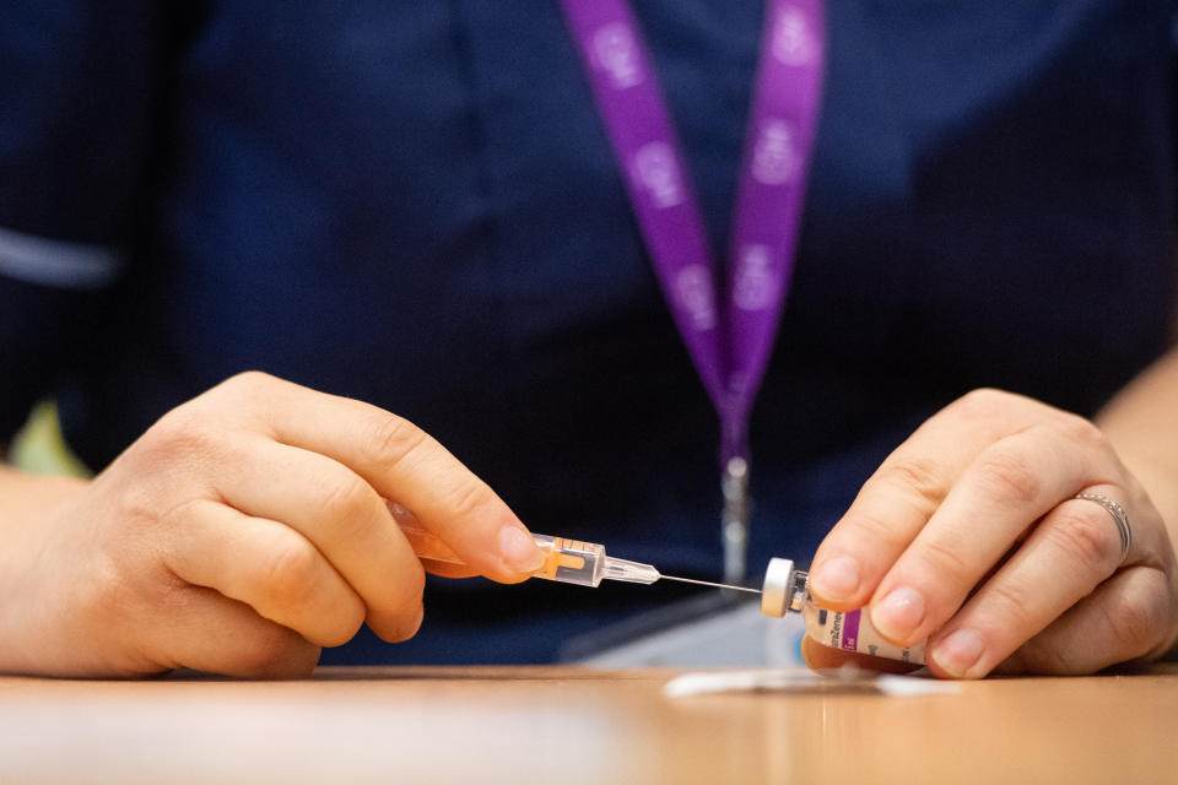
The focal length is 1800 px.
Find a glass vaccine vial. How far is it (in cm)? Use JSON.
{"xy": [825, 621], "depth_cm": 47.0}
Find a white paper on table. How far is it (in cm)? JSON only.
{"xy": [805, 682], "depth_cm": 45.3}
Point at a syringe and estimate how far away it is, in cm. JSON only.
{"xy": [555, 559], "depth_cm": 48.8}
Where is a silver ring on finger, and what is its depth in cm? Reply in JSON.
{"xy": [1116, 518], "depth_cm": 47.4}
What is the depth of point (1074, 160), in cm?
62.1
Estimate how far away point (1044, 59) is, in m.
0.61
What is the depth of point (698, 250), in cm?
58.4
